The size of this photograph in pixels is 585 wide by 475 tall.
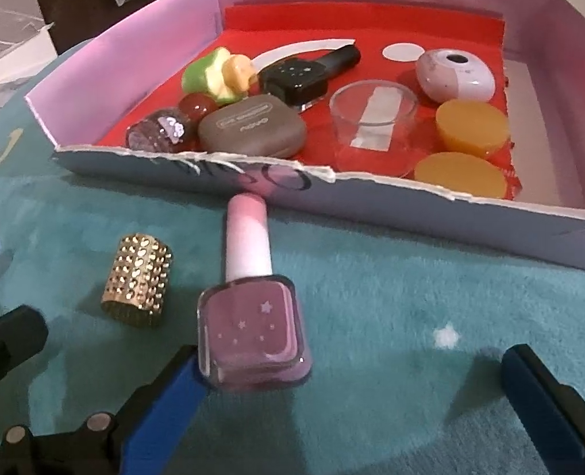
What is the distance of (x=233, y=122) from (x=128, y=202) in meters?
0.07

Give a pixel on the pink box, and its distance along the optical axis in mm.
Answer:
(468,216), 106 mm

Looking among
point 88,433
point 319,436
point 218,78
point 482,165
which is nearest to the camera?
point 88,433

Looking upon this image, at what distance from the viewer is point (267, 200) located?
0.15m

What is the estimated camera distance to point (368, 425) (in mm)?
98

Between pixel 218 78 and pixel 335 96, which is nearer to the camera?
pixel 335 96

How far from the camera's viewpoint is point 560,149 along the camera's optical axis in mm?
154

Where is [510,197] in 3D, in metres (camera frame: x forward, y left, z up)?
(0.137, -0.098, 0.019)

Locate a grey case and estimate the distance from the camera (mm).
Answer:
(253,127), 164 mm

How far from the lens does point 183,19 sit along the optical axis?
0.26 m

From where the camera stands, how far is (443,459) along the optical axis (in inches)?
3.40

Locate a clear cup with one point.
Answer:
[373,115]

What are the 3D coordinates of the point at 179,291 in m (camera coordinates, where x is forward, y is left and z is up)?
(0.141, 0.048, -0.022)

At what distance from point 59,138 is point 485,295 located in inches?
10.10

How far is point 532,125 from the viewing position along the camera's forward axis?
0.17m

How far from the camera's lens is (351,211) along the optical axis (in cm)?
13.4

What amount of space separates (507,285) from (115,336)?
16.2 cm

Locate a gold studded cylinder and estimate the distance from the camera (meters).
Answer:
(138, 280), 0.123 meters

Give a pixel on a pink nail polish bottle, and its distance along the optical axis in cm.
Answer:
[253,308], 11.0 cm

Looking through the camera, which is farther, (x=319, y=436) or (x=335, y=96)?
(x=335, y=96)

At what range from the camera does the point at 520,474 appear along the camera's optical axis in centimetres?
7.5

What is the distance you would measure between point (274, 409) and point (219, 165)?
8.6 cm
